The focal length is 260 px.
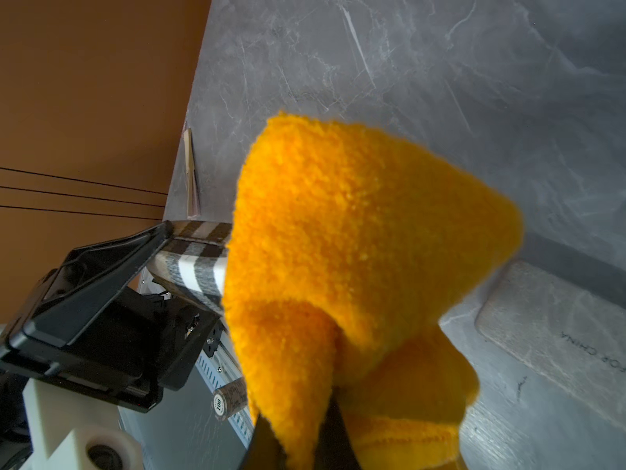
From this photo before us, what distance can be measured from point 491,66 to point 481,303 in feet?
0.686

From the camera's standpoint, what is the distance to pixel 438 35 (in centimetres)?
28.5

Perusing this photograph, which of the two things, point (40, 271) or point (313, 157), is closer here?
point (313, 157)

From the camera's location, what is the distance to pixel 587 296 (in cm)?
18.8

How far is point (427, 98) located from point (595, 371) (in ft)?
0.833

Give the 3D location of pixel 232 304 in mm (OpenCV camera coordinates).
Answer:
(-22, 18, 71)

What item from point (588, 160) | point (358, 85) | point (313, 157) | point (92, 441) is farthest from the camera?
point (358, 85)

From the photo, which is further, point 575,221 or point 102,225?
point 102,225

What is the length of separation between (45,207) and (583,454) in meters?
0.888

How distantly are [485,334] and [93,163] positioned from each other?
769 mm

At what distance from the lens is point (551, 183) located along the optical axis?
22.7cm

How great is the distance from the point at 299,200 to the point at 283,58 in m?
0.454

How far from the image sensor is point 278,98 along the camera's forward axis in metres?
0.431

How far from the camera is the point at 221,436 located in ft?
1.581

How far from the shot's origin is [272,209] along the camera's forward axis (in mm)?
65

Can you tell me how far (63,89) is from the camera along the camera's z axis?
0.499m

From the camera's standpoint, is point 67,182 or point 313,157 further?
point 67,182

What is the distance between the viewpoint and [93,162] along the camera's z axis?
576 mm

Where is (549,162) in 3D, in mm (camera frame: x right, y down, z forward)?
(197, -57, 228)

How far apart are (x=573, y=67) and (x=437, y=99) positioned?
0.102 metres

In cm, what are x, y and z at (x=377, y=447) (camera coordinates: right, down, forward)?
(2.0, 6.3, 8.6)

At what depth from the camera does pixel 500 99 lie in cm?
24.9

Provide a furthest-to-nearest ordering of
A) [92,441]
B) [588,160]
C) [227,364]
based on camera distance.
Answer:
[227,364], [588,160], [92,441]
